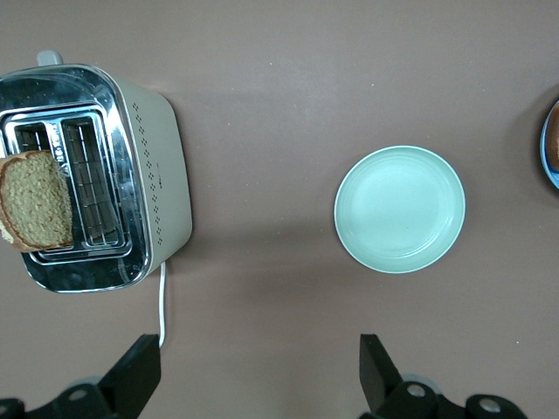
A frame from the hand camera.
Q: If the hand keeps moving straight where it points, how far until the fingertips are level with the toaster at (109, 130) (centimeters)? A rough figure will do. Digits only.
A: 20
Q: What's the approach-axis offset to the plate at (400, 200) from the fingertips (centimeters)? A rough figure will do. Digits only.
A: 37
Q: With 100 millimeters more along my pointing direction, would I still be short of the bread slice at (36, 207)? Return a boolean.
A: true
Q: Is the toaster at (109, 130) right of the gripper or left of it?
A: left
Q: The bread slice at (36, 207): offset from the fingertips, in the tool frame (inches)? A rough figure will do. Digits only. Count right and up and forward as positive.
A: (-10, 2, 8)
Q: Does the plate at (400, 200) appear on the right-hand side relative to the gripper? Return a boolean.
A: true
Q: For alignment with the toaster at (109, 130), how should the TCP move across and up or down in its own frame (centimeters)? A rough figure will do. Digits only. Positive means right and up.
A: (-17, 13)
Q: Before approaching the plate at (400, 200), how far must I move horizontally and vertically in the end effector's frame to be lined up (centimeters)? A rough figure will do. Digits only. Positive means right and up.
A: (20, 5)
